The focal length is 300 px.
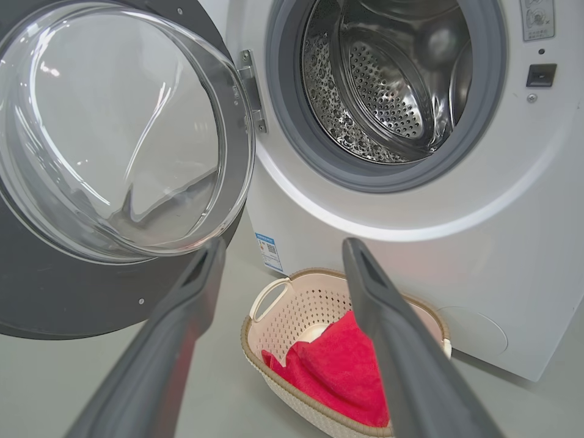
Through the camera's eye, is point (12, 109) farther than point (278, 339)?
No

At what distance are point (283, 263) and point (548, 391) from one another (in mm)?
536

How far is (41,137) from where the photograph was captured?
0.854ft

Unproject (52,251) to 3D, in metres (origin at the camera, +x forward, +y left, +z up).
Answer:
(0.277, 0.242, -0.032)

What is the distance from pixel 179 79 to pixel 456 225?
0.410 meters

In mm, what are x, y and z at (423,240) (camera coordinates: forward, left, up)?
(452, -192, -32)

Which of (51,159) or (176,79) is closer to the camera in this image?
(51,159)

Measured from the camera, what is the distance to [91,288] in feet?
1.025

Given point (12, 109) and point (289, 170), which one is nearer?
point (12, 109)

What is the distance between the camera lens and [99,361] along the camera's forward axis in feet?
2.046

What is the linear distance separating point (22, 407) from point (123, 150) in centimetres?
65.1

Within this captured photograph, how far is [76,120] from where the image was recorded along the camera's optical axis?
282mm

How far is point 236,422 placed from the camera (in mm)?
477

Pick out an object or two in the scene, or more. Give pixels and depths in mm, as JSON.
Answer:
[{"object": "small white-and-blue label", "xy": [270, 251], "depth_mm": 743}, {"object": "big white front-loading washing machine", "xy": [491, 273], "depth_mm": 417}, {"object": "small grey rectangular sticker", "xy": [537, 18], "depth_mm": 288}]

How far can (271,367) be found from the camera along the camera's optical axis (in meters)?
0.481

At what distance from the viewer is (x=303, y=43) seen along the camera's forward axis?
1.501ft

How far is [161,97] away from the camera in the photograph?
35.1cm

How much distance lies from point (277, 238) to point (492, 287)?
41.6cm
